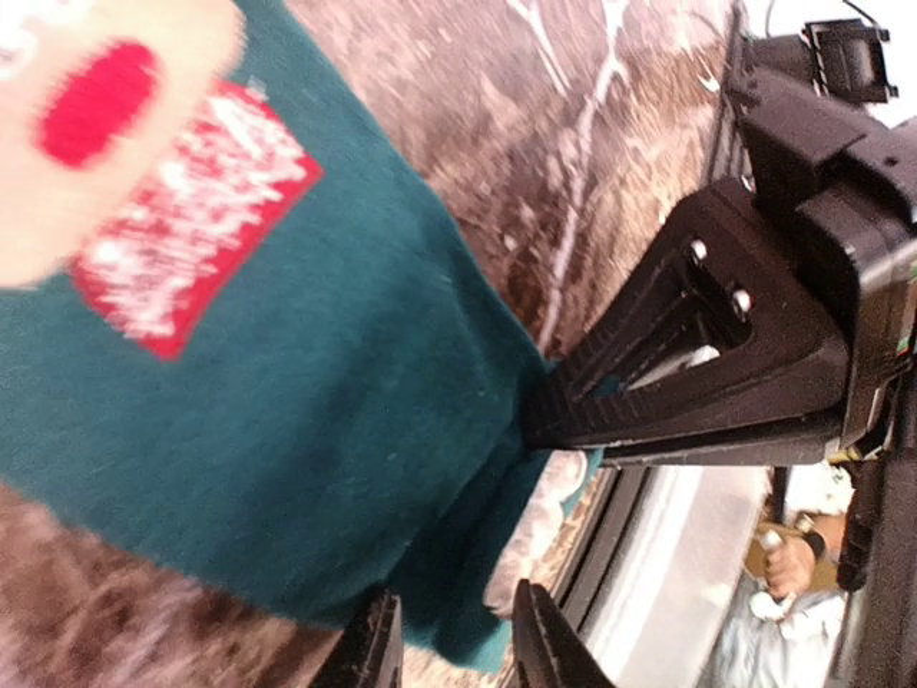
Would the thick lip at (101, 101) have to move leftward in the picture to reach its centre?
No
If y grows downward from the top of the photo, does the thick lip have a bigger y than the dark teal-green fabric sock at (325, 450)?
No
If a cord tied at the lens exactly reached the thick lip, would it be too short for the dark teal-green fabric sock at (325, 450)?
Yes
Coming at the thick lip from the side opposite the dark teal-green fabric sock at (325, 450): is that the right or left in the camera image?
Left
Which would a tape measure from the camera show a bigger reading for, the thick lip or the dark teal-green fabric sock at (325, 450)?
The dark teal-green fabric sock
